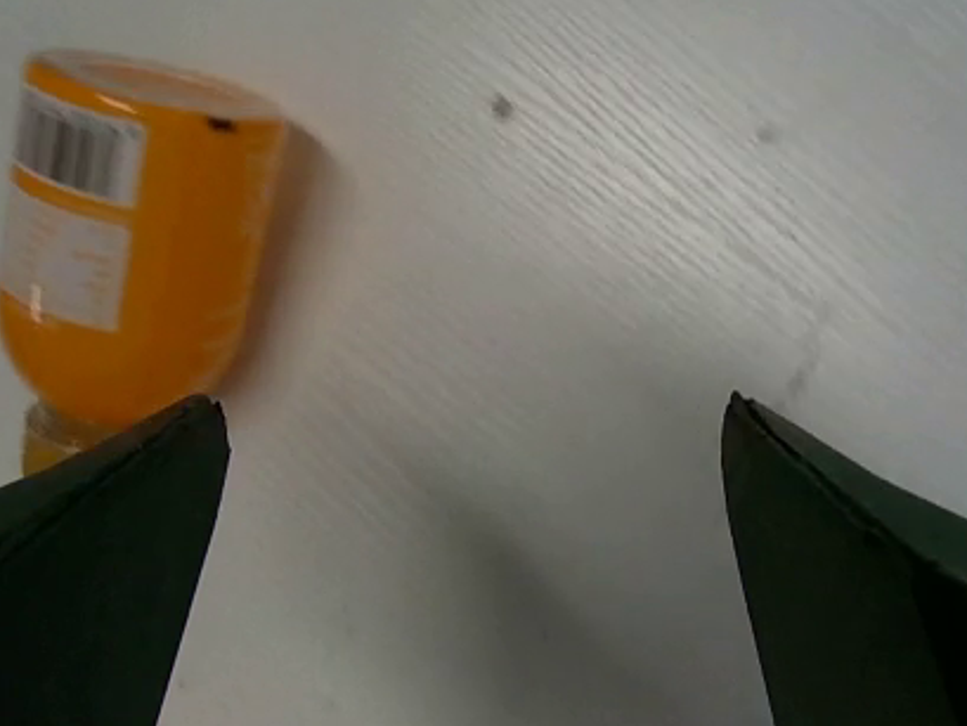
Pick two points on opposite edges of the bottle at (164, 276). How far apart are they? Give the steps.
Physical size ~ 6.1 cm
Endpoints: (2, 254), (252, 288)
Size in pixels = sqrt((252 - 2)**2 + (288 - 254)**2) = 252 px
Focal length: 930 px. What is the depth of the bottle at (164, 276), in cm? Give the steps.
Distance from the camera = focal length * physical size / size in pixels = 930 * 6.1 / 252 = 22.5 cm
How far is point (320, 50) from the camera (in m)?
0.27
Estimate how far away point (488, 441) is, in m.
0.26
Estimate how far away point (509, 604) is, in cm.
26.1
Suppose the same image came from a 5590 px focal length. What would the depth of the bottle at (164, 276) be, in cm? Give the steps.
Distance from the camera = focal length * physical size / size in pixels = 5590 * 6.1 / 252 = 135.3 cm
